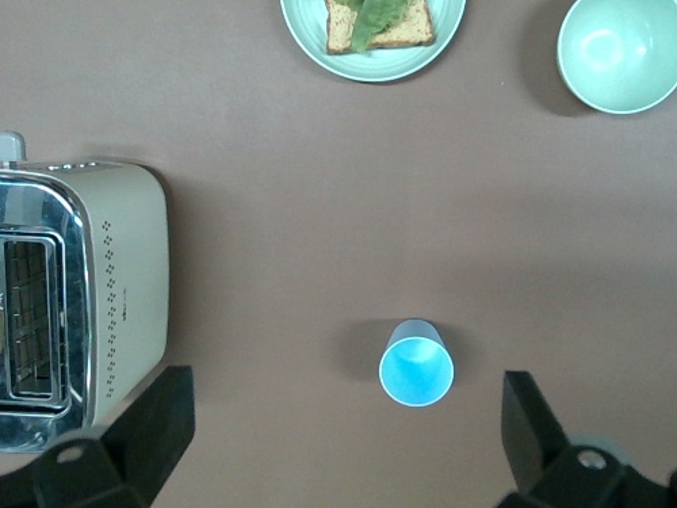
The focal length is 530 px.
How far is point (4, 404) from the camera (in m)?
0.461
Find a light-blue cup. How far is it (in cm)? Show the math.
Position in the image: (415, 370)
Endpoints: (416, 320), (416, 405)
Size in the image = 405 - 320 = 85 px
True size ≈ 9.2 cm
Distance from the camera = focal length * true size / size in the image = 530 * 9.2 / 85 = 57.4 cm
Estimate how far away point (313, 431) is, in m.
0.647
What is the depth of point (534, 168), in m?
0.600
